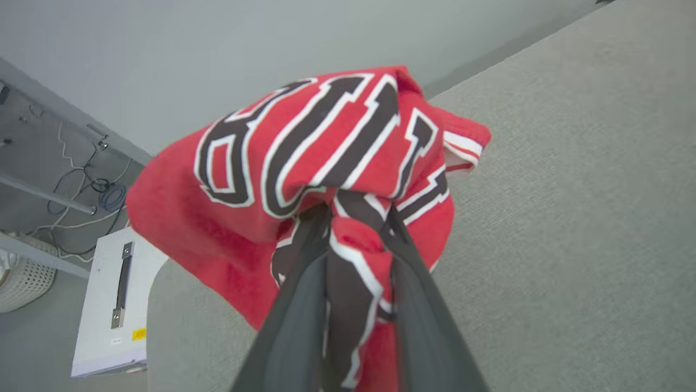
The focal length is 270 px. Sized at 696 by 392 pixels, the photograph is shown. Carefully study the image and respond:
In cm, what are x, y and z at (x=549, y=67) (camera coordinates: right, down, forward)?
(28.3, -16.9, 36.3)

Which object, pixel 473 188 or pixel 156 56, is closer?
pixel 473 188

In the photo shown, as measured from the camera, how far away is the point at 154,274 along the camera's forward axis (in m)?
0.599

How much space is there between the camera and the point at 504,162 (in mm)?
299

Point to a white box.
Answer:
(111, 305)

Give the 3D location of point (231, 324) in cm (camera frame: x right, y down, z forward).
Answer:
(-13.1, 15.5, 29.5)

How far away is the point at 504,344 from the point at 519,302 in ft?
0.126

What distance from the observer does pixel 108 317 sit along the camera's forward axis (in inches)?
22.27

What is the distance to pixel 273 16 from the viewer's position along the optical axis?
394 mm

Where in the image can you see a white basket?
(22, 277)

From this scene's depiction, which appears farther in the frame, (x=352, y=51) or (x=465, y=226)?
(x=352, y=51)

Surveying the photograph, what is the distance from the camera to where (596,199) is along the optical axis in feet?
0.837

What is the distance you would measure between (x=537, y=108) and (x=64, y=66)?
0.624 metres

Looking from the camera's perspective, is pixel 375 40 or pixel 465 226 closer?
pixel 465 226

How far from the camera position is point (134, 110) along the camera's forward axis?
41.7 cm

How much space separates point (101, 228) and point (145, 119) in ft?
2.716

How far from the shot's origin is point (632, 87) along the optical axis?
308 mm

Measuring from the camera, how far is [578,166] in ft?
0.905

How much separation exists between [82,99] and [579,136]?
26.22 inches

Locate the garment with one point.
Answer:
[304, 147]
